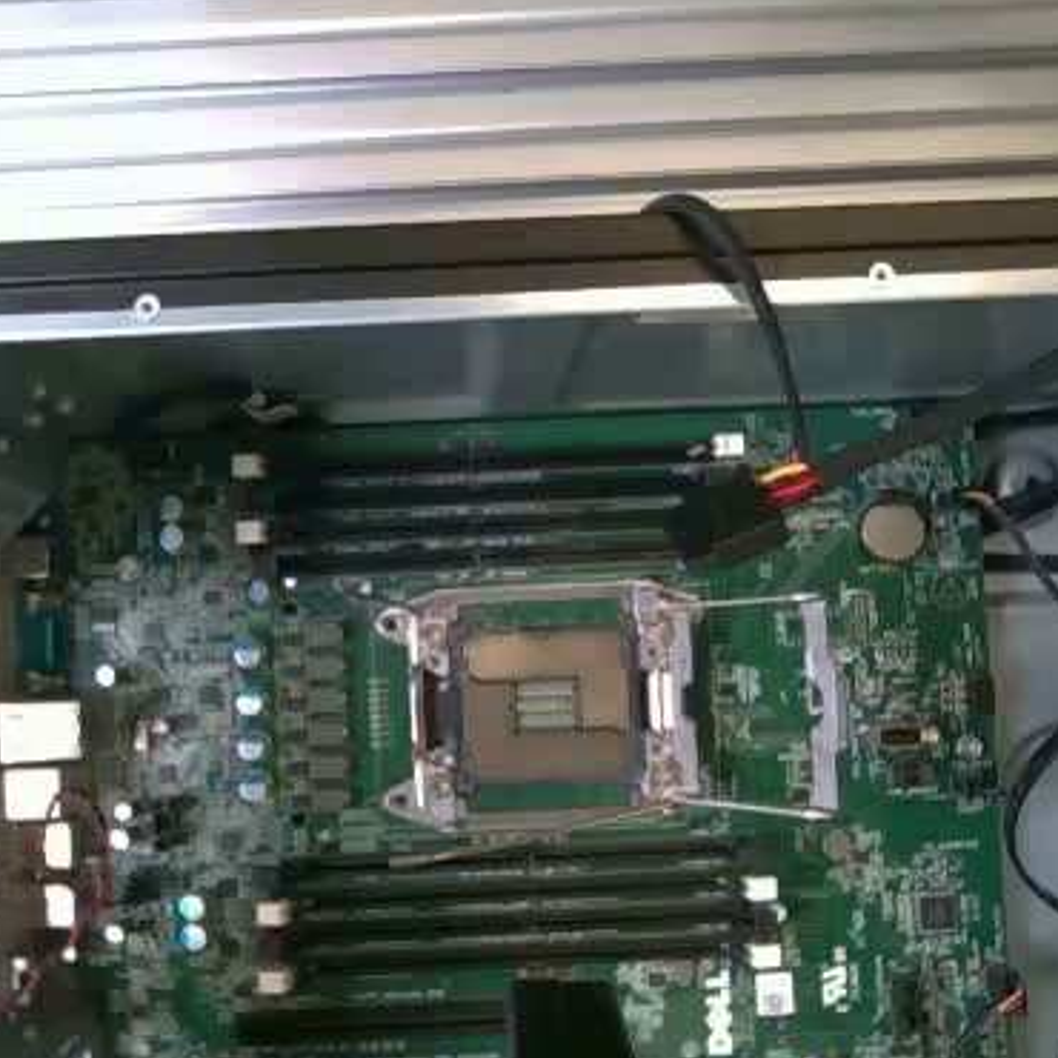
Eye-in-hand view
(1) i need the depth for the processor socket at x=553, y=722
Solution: 36.1 centimetres
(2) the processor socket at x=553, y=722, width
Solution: 8.7 centimetres
